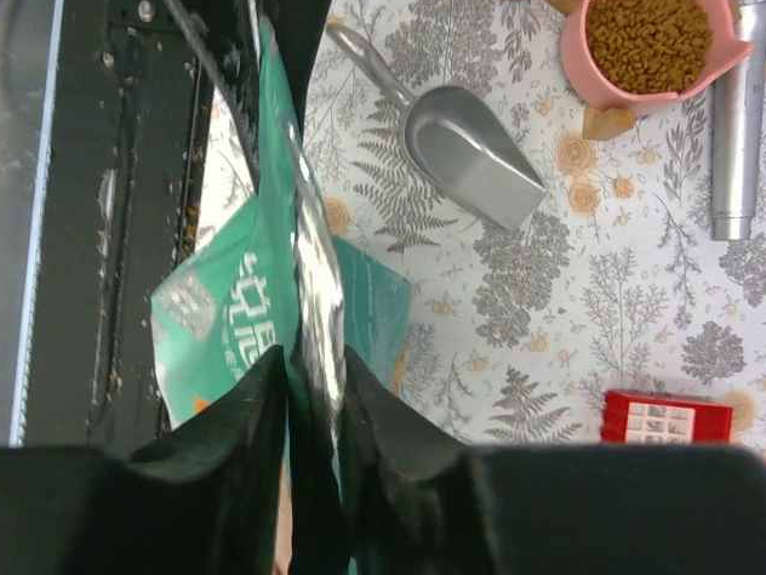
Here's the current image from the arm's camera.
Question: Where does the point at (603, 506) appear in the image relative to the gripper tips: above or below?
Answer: below

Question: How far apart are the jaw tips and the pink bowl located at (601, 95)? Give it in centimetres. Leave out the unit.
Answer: 42.4

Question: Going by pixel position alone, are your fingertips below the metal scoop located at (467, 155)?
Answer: yes

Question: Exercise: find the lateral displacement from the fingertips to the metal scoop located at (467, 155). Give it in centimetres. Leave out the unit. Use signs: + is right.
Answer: 13.8

